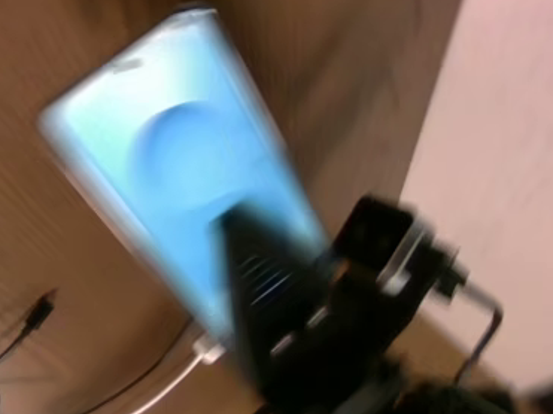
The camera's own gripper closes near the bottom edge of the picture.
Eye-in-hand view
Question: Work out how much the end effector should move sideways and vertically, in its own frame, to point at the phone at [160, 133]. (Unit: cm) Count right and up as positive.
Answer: [-1.9, 2.9]

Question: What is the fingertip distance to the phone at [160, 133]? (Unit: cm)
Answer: 11.2

